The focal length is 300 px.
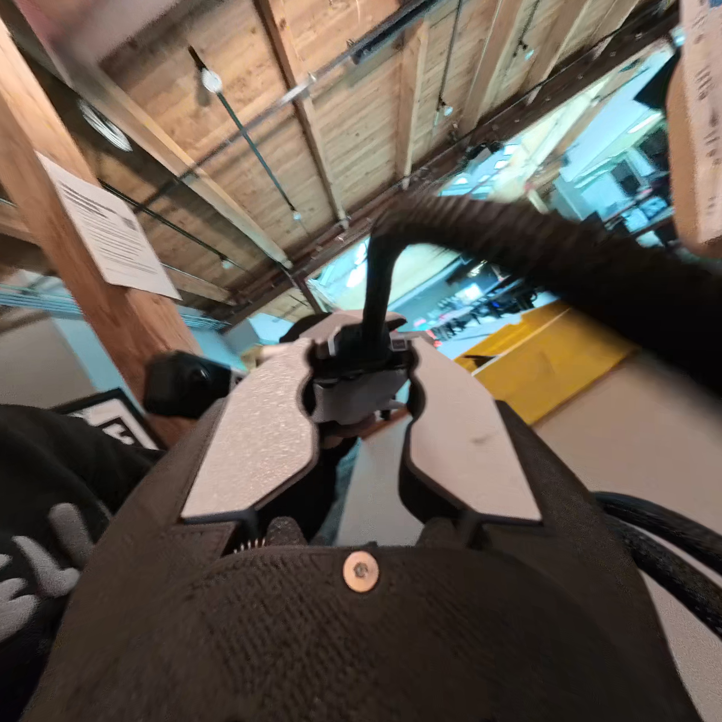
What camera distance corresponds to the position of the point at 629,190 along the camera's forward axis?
2.388 m

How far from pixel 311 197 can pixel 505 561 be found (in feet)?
16.704

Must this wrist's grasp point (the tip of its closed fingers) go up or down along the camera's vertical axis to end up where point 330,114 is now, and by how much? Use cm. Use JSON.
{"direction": "up", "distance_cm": 268.0}

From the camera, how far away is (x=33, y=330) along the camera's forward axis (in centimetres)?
292.7

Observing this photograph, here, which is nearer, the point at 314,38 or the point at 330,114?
the point at 314,38

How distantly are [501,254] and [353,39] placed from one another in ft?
11.830

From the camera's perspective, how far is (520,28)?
3.782 meters

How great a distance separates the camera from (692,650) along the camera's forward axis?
0.445ft

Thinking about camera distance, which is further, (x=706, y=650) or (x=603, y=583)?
(x=706, y=650)

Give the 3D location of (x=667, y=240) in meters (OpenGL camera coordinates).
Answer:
(1.761, 0.690, -1.739)

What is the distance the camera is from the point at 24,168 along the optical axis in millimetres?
879

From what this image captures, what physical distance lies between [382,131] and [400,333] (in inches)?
194.26

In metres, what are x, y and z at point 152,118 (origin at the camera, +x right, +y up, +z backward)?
(-1.620, 1.889, -2.358)

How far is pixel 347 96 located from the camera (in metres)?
3.232

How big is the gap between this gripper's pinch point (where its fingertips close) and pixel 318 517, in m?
0.304

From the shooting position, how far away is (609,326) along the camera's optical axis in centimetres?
38.8

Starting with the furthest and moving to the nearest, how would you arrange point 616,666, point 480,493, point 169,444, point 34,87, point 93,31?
1. point 93,31
2. point 34,87
3. point 169,444
4. point 480,493
5. point 616,666

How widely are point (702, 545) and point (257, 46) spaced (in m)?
3.462

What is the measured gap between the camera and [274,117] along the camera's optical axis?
296.1 centimetres

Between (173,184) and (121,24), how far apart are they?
4.919 feet

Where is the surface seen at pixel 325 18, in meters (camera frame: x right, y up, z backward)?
(-0.285, 2.743, -2.427)

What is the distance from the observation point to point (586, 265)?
52 millimetres

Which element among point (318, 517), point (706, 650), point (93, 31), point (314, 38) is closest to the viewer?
point (706, 650)

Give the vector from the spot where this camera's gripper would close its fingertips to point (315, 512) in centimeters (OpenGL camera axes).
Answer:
(-5.2, -17.8, -19.6)

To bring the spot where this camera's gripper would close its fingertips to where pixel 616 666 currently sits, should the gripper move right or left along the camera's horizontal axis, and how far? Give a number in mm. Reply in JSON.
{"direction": "right", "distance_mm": 34}

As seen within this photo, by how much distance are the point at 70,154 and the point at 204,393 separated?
133.9 centimetres

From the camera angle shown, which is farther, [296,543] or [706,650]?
[706,650]
